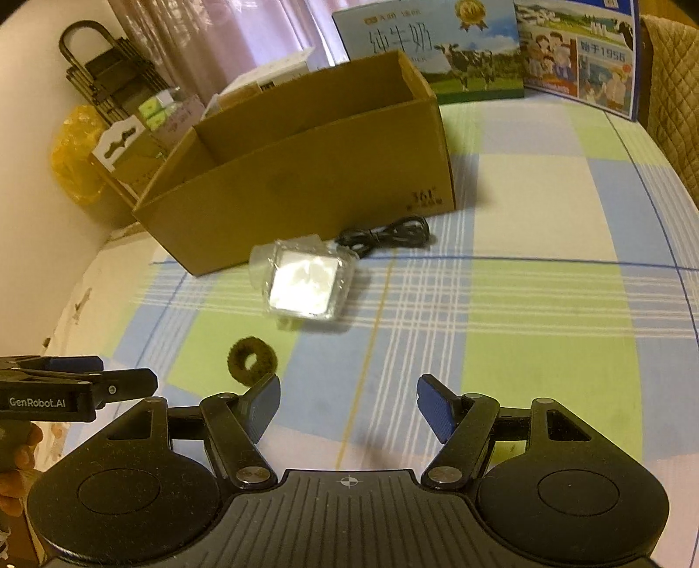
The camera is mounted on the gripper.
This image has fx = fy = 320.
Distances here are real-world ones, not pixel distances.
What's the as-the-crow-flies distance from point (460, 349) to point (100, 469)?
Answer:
0.233 m
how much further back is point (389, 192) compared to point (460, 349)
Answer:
0.059 m
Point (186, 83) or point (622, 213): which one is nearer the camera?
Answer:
Point (622, 213)
